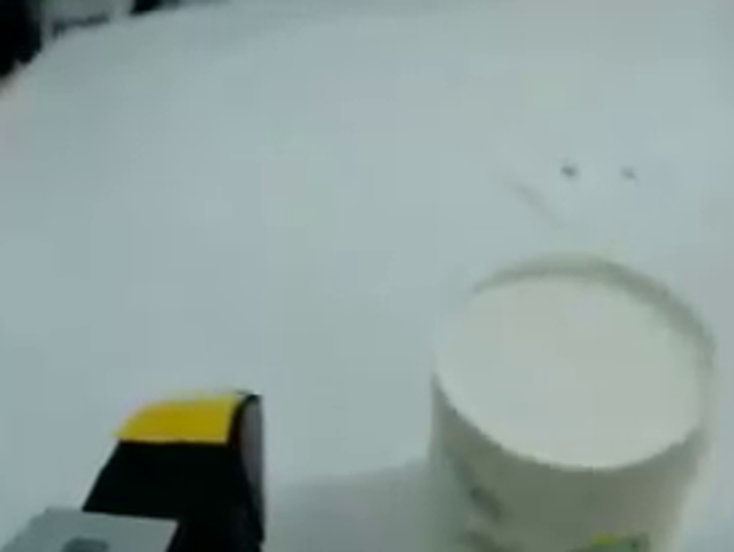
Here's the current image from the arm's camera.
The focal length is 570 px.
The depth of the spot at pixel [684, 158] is 0.30 m.
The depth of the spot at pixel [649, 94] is 0.38 m.
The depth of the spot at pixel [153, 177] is 0.35 m.
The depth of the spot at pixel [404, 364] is 0.22 m.
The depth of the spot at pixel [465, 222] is 0.28 m.
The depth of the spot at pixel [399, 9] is 0.62 m.
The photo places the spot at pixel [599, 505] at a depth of 0.09 m.
